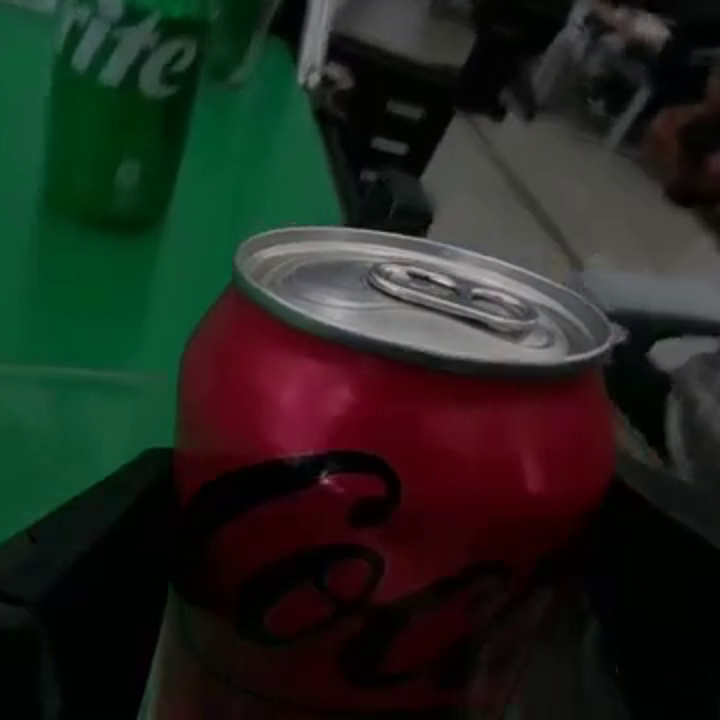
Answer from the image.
(1) Does the red can near 397,481 lie closer than 50 millimetres to the tips of the claw? Answer yes or no.
Solution: yes
